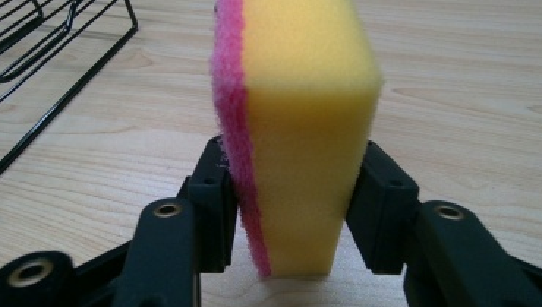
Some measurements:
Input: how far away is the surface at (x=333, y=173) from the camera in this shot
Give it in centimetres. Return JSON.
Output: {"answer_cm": 7.2}
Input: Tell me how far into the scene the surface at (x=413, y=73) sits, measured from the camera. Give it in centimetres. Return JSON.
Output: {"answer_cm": 21.3}
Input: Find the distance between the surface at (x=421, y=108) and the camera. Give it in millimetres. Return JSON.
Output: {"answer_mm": 194}
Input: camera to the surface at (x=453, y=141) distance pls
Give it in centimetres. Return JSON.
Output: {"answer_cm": 17.8}
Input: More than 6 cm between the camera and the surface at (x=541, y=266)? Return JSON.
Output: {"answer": true}
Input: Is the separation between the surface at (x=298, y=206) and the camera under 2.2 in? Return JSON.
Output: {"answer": false}
